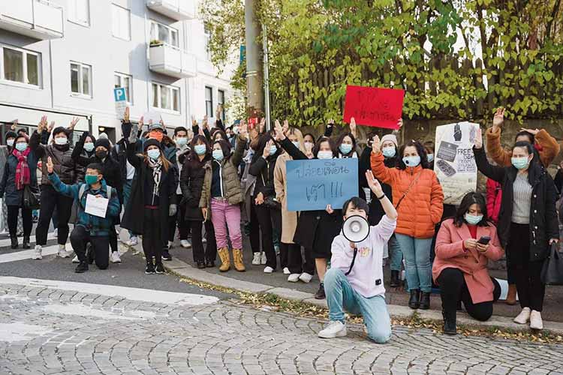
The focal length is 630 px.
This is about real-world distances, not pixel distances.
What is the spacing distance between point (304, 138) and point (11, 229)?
5551 millimetres

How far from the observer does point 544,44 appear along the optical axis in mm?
9586

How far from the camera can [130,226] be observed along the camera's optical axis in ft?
29.1

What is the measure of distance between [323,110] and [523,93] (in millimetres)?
3116

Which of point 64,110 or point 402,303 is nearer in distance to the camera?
point 402,303

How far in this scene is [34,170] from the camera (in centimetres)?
1099

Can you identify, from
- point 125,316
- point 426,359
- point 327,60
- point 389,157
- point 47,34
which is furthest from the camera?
point 47,34

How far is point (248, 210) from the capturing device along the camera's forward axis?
10047 millimetres

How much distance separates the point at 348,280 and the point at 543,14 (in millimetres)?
6028

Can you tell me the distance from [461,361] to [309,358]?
127 cm

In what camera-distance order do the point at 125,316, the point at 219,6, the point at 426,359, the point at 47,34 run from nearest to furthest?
the point at 426,359 → the point at 125,316 → the point at 219,6 → the point at 47,34

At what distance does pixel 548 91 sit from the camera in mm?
9508

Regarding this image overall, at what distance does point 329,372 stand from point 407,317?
2.17 meters

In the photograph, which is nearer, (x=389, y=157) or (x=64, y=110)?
(x=389, y=157)

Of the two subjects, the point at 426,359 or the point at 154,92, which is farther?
the point at 154,92

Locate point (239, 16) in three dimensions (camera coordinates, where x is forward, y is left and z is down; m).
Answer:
(16.78, 1.10, -4.52)

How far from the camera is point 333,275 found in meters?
5.88

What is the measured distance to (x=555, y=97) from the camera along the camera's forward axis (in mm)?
9422

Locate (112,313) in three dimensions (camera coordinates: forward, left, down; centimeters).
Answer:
(663, 176, 132)

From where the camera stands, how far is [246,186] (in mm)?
9594

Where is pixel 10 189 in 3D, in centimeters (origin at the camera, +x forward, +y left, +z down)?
(1091, 467, 3)

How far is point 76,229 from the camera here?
9195 millimetres

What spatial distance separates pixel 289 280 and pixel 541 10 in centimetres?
567
